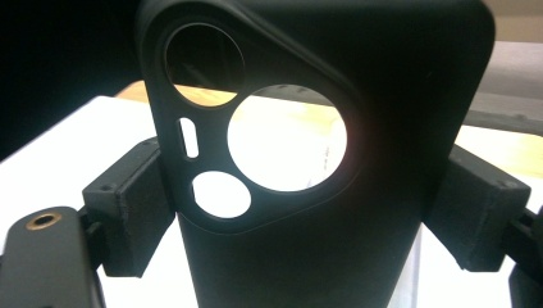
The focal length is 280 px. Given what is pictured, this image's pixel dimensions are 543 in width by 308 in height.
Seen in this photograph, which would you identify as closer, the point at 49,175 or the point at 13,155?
the point at 49,175

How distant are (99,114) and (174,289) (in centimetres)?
43.6

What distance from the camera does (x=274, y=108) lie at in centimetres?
51.6

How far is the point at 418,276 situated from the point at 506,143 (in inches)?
10.16

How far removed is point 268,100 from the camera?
0.537m

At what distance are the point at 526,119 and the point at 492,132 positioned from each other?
123.8 cm

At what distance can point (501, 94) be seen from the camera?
1.425 meters

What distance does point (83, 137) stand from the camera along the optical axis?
513 millimetres

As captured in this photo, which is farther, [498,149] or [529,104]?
[529,104]

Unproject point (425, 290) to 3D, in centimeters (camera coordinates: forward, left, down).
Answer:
(24.2, -13.6, 12.0)

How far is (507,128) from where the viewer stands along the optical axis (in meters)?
1.254

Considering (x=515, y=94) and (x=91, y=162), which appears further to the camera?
(x=515, y=94)

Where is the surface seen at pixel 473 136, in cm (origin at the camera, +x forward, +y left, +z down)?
(39.2, -28.7, -2.4)

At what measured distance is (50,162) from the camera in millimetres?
477

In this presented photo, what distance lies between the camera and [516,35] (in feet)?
3.819

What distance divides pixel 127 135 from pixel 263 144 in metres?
0.255

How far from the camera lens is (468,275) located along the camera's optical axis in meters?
0.246
